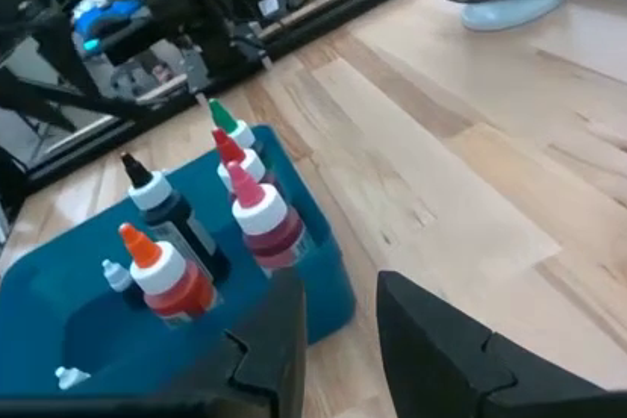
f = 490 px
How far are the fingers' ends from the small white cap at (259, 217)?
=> Roughly 14.8cm.
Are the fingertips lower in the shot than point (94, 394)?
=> No.
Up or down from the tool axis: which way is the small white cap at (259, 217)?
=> Down.
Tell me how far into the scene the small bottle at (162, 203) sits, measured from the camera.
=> Roughly 33.9cm.
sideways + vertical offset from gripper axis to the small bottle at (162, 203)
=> Left by 10.1cm, down by 6.2cm.
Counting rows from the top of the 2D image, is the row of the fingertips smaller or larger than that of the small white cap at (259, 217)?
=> Larger.
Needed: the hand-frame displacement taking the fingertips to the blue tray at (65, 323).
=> Left by 20.7cm, down by 18.7cm, forward by 26.3cm.
